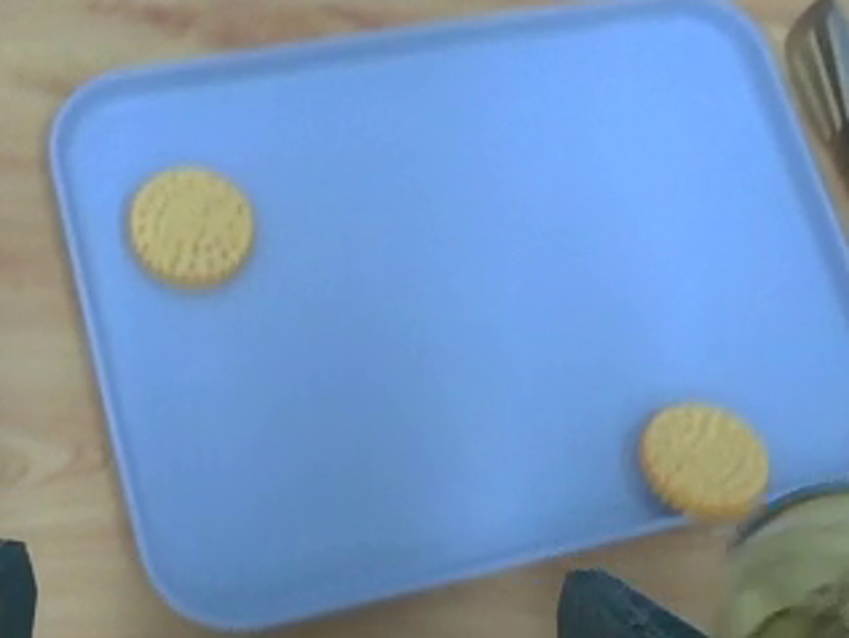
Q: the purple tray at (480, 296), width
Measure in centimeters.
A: 31.1 cm
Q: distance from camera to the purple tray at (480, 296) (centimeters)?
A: 45.4 cm
